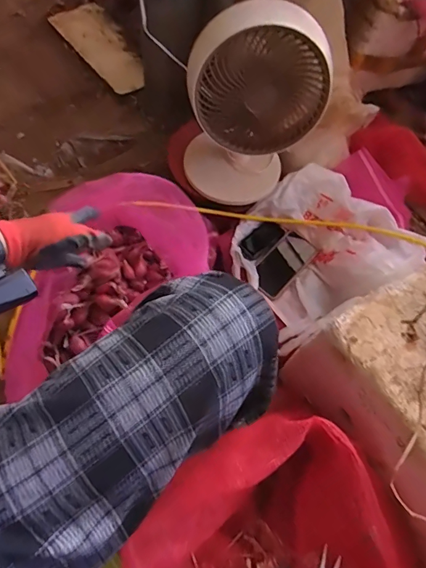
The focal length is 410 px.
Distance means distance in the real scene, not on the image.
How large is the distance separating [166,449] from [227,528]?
0.345 meters

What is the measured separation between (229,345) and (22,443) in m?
0.198

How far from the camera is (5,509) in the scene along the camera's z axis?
33.8 centimetres

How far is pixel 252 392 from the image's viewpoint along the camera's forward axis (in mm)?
446

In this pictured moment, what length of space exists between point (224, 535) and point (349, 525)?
20.5 cm

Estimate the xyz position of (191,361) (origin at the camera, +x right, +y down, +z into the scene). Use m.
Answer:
(-0.020, 0.070, 0.379)

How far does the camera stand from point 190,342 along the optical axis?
383 millimetres

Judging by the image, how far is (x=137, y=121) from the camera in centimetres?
120.3

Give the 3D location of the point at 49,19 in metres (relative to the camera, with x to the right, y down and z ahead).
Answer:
(-0.573, -0.930, 1.372)

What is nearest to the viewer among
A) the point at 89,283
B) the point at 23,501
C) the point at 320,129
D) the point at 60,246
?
the point at 23,501

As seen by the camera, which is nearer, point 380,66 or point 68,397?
point 68,397

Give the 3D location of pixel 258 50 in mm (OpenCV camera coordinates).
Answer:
(71, -361, 617)

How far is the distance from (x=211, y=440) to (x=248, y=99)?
22.44 inches

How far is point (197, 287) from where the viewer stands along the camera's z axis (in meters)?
0.424

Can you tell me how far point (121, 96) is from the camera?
123.1cm

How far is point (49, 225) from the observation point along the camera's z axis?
495 mm

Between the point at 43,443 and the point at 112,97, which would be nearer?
the point at 43,443

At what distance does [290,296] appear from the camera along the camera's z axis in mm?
876

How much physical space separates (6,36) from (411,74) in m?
1.361

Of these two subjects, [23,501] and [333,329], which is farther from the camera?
[333,329]

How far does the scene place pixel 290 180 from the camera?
35.50 inches

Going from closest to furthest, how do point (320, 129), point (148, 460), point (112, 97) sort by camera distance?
point (148, 460) < point (320, 129) < point (112, 97)

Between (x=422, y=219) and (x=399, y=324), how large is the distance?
1.923ft
